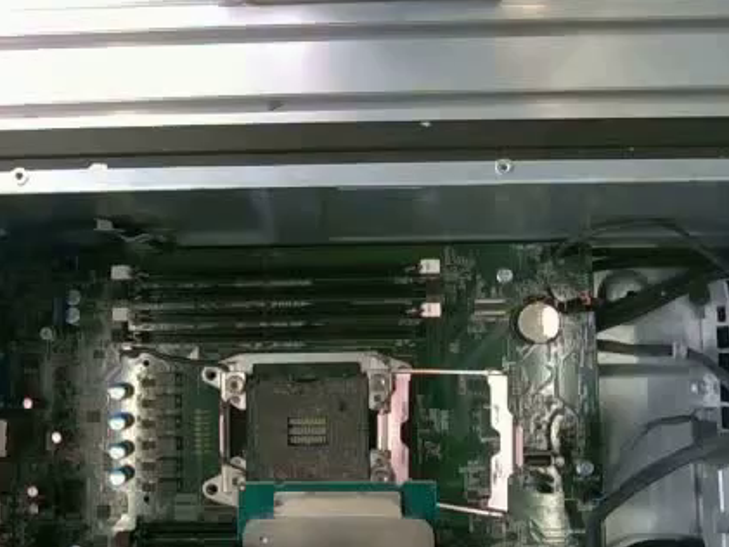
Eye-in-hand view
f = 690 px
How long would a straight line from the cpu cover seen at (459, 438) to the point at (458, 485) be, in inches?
About 0.9 in.
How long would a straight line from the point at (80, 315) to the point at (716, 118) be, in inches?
About 10.9 in.
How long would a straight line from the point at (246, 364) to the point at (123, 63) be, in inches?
About 7.1 in.
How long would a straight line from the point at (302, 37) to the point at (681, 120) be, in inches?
About 9.0 in.
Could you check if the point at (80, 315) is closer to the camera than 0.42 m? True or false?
True.
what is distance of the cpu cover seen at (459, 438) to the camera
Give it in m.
About 0.337 m.
